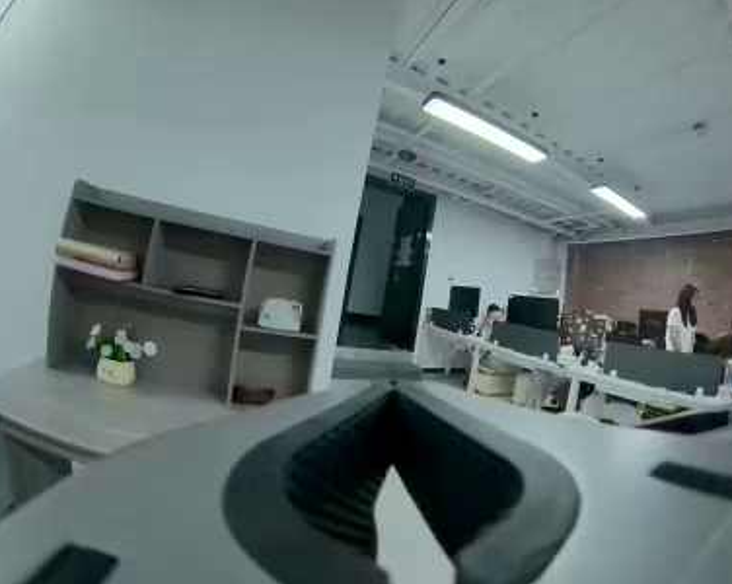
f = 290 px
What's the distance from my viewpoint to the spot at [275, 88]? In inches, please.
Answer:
36.4 in
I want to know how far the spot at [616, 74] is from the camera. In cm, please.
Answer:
130.3 cm
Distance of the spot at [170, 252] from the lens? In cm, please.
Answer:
87.9 cm
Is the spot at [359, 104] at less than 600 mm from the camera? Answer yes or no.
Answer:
no
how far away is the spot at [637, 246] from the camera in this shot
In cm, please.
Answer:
371.2 cm
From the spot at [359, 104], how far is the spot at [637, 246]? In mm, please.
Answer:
5270 mm
